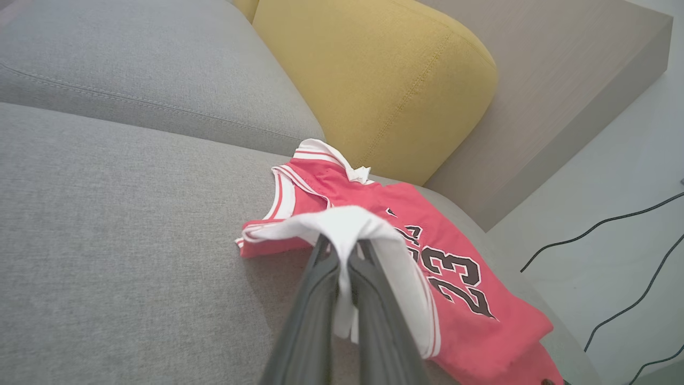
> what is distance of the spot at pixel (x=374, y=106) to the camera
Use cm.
58 centimetres
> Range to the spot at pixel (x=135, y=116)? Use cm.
37 centimetres
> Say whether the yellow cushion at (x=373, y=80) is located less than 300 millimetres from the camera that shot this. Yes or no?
no
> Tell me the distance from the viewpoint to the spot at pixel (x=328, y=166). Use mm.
358 millimetres
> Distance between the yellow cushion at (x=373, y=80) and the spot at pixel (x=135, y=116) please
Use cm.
46 centimetres
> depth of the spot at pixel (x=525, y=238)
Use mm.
830 millimetres
